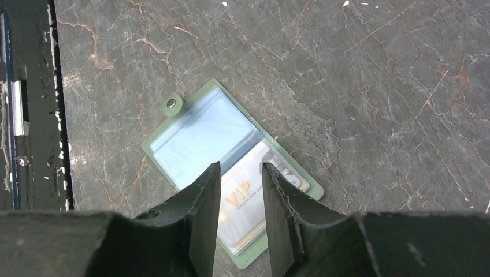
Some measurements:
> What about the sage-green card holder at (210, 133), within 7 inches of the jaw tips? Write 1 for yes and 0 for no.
1
